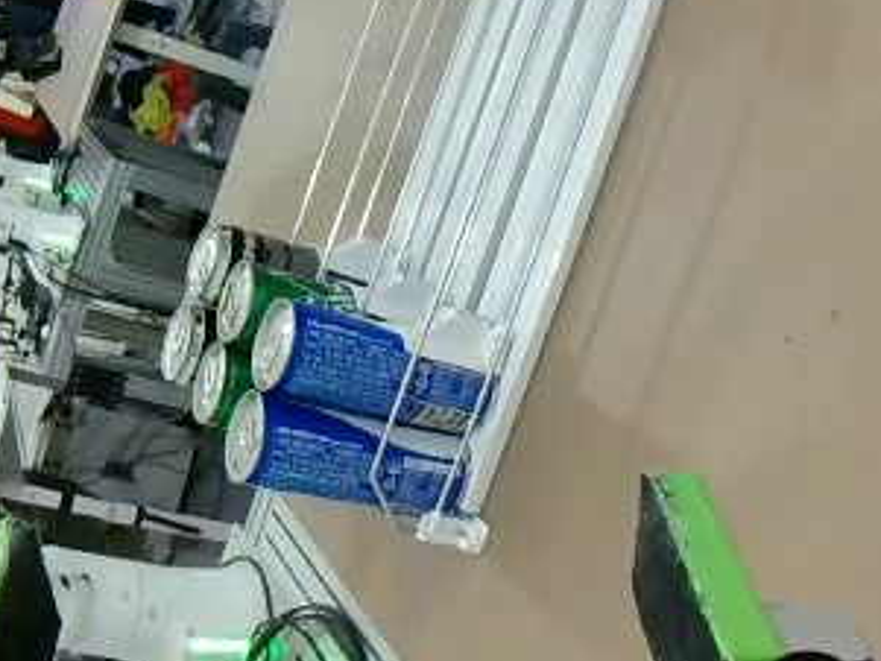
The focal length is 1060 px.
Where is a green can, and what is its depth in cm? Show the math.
Location: (220, 384)
Edges: (201, 423), (237, 352)
Span in pixels = √((237 - 201)² + (423 - 352)²) = 80 px
Real span ≈ 4.9 cm
Distance from the camera = focal length × real span / span in pixels = 1060 × 4.9 / 80 = 64.9 cm
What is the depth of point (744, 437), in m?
0.445
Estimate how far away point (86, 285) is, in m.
2.650
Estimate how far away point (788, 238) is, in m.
0.454
